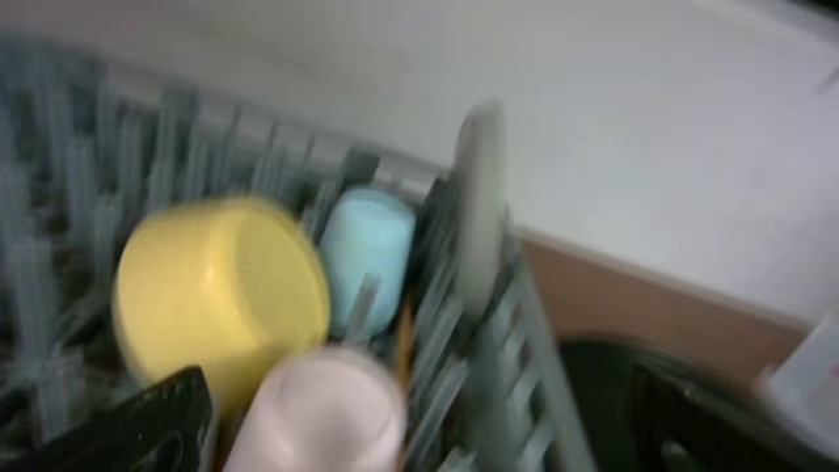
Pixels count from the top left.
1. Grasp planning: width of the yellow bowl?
About 11.0 centimetres.
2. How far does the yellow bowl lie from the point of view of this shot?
About 18.8 centimetres.
